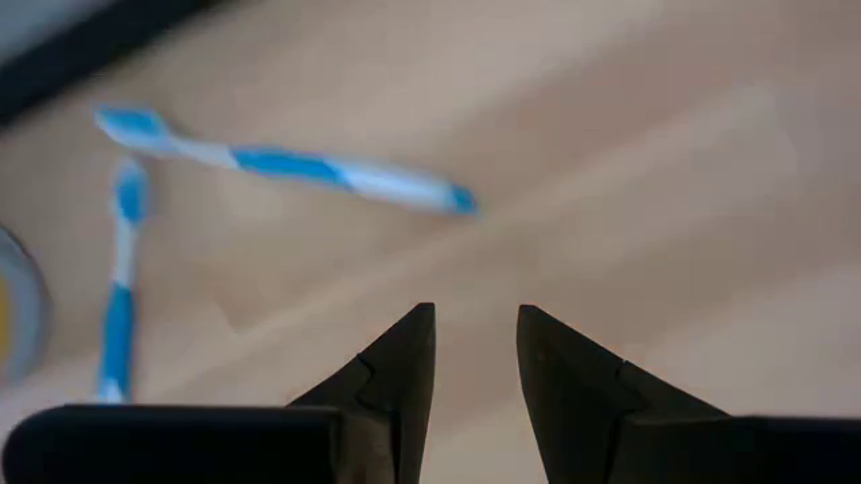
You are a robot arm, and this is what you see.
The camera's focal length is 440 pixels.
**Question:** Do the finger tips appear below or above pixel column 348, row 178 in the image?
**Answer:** Below.

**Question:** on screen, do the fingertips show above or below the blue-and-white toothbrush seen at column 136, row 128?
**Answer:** Below.

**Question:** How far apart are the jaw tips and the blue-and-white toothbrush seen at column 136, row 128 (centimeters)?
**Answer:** About 20.5 cm.

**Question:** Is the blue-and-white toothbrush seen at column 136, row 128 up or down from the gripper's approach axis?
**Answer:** Up.

